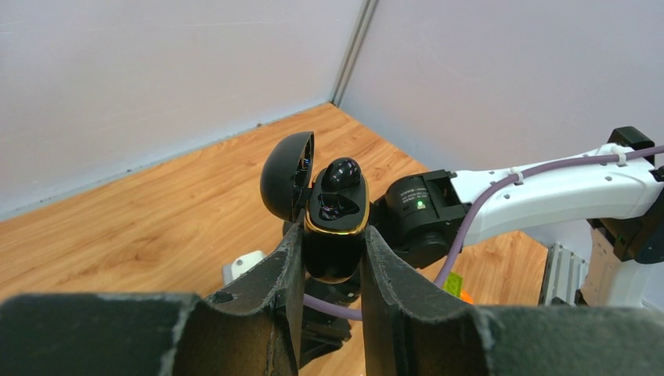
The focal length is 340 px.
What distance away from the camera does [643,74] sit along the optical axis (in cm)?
64.6

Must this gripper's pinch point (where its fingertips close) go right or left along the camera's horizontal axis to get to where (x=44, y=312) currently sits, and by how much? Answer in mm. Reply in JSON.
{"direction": "left", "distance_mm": 27}

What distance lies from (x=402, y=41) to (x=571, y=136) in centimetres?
46.2

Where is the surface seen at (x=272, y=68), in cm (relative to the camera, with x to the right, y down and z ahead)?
(-14.5, -27.1, 74.8)

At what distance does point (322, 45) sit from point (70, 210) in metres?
0.639

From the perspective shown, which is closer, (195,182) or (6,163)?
(6,163)

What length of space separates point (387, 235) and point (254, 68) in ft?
1.733

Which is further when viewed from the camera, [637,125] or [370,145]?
[370,145]

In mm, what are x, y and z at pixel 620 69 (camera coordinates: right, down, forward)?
(558, -240, 661)

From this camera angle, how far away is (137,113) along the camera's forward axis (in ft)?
1.791

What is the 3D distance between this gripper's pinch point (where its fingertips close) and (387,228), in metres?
0.188

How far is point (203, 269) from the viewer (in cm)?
49.6

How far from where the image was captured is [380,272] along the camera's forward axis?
0.309 ft

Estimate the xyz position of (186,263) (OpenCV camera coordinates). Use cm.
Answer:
(-22.2, 10.7, 49.5)

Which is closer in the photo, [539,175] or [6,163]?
[539,175]

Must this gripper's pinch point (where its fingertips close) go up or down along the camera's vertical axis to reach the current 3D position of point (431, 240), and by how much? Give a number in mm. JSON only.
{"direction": "down", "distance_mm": 27}

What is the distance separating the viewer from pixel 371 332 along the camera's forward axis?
98 millimetres

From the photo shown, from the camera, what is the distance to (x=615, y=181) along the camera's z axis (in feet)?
0.991

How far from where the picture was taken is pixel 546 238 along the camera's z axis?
87.1cm

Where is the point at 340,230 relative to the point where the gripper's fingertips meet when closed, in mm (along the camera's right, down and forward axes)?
(2, -4, -39)

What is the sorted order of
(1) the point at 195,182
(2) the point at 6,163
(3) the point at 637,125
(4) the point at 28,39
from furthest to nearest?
(3) the point at 637,125, (1) the point at 195,182, (2) the point at 6,163, (4) the point at 28,39

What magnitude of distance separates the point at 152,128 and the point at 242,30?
0.785 feet

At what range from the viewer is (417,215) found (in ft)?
1.009

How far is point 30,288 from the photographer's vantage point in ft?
1.326

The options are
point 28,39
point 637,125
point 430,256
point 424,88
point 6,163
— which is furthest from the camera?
point 424,88

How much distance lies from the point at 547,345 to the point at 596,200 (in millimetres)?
355

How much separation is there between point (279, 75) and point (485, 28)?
48.2 cm
